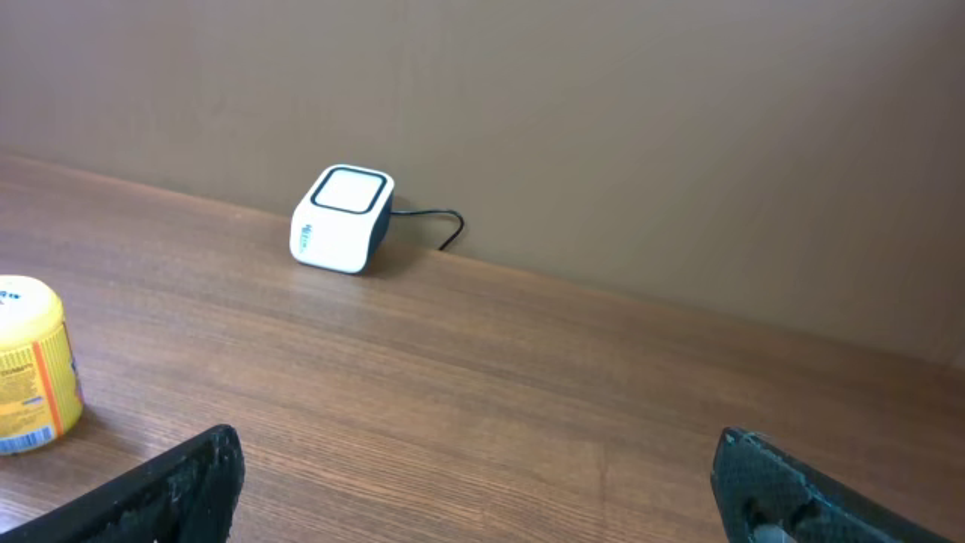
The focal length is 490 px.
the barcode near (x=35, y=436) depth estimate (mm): 279
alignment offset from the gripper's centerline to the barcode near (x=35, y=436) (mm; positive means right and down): (-255, 132)
